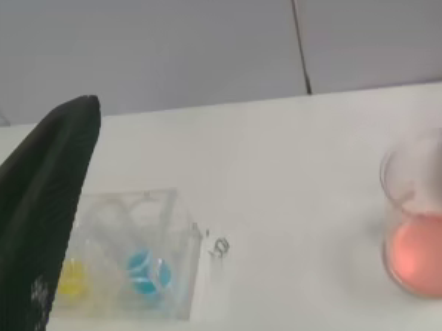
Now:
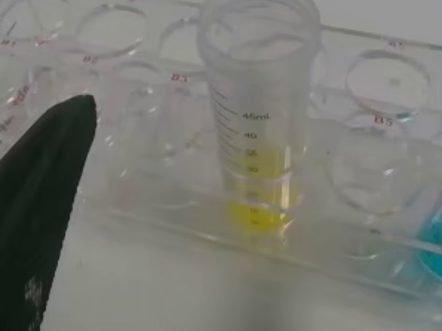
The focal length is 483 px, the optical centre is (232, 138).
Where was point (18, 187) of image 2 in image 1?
on the gripper
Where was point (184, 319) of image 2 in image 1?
out of view
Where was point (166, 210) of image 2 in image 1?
hidden
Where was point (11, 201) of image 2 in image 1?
on the gripper
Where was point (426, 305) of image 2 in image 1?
[159, 311]
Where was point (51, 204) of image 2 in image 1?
on the gripper
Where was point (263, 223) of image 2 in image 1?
[70, 292]
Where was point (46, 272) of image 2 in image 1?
on the gripper
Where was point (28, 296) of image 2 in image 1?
on the gripper
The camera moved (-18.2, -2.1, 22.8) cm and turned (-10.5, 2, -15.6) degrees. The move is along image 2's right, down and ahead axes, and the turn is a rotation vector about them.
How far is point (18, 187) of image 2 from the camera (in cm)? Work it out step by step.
Same point in image 1: it moves with the camera, so can't triangulate
Depth ≈ 8.6 cm
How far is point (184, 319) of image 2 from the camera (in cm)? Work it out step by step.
Same point in image 1: out of view, so can't triangulate
Depth ≈ 19.7 cm
